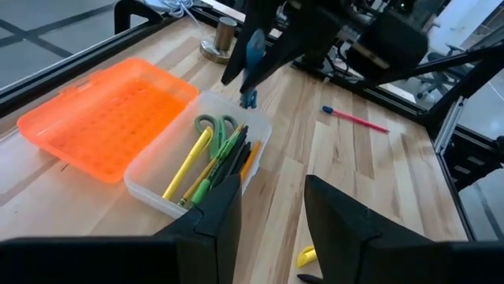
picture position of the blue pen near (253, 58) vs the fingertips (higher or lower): higher
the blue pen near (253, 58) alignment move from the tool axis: 1.0 centimetres left / 5.0 centimetres up
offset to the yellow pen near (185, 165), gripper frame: 10.2 centimetres left / 8.8 centimetres down / 21.5 centimetres forward
